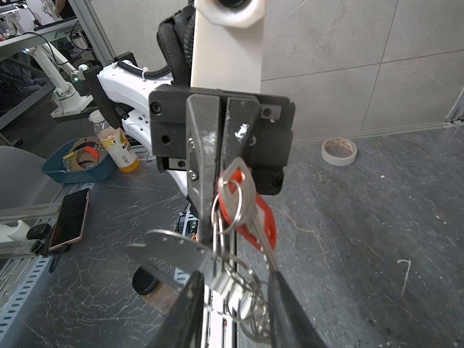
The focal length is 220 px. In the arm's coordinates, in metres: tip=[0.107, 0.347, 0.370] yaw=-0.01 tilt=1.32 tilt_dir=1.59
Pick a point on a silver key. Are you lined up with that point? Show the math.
Silver key: at (243, 193)
Where the gripper would land if lowered straight down: (233, 280)
Gap right in the picture ≈ 0.008 m
Gap up in the picture ≈ 0.025 m
Picture right, in the arm's axes = (cos(yaw), sin(yaw)) = (cos(-0.01), sin(-0.01)) = (1.000, -0.010)
Picture up, in the arm's axes = (-sin(yaw), cos(yaw)) = (0.010, 1.000)
Move = gap right * picture right + gap up * picture up = 0.008 * (1.000, -0.010) + 0.025 * (0.010, 1.000) = (0.008, 0.025) m
Target = tip + move = (0.107, 0.347) + (0.008, 0.025) = (0.115, 0.372) m
Length of the move = sqrt(0.008^2 + 0.025^2) = 0.026 m
Lined up (within 0.02 m)? 0.026 >= 0.02, so no
